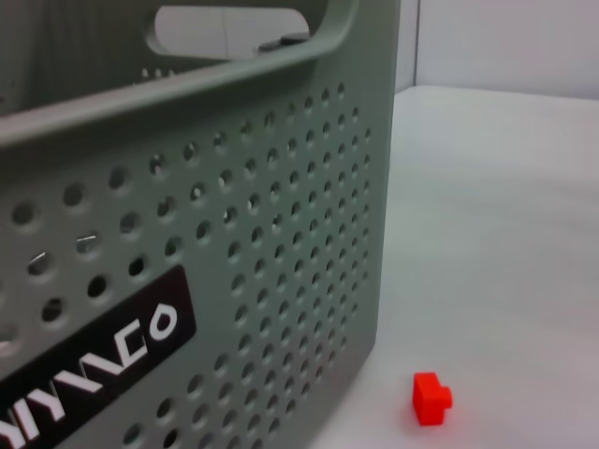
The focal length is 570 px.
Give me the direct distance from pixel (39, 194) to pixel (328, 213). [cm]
11.1 cm.
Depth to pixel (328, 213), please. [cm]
19.8 cm.
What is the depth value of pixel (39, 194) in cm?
10.2 cm.
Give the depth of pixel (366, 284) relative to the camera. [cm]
23.9 cm.
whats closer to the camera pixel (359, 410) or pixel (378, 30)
Pixel (378, 30).
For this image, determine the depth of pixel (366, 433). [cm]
23.9 cm.
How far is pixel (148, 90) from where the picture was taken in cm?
11.1 cm.
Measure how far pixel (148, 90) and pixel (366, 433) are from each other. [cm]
18.0 cm.
